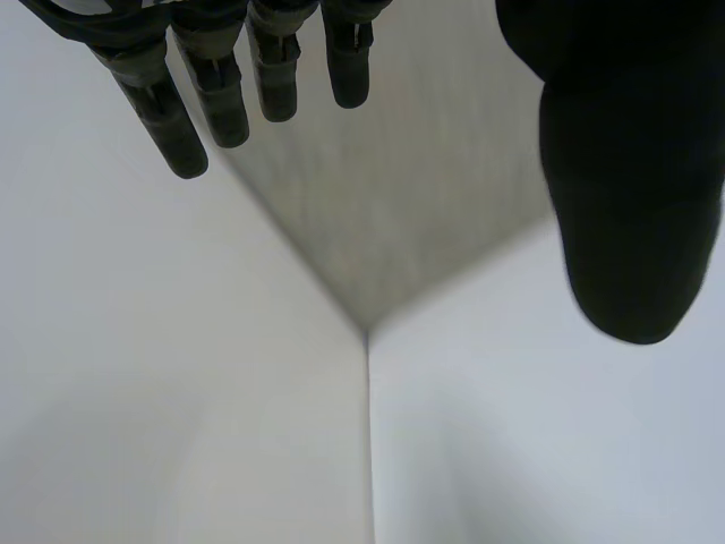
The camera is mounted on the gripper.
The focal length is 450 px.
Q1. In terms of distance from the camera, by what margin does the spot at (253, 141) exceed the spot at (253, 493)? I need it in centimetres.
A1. 30.3 centimetres

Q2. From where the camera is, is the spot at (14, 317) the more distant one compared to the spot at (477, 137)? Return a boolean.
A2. False

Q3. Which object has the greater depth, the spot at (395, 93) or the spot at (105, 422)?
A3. The spot at (395, 93)

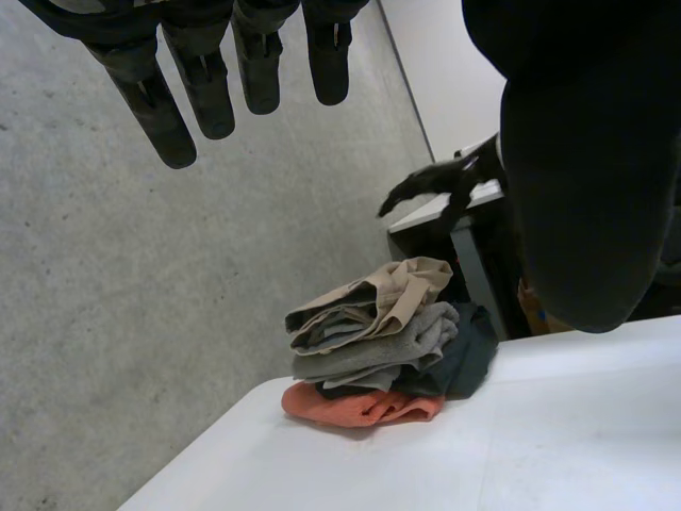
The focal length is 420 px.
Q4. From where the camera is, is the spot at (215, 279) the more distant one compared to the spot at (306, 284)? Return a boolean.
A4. False

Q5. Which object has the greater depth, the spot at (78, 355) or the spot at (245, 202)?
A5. The spot at (245, 202)

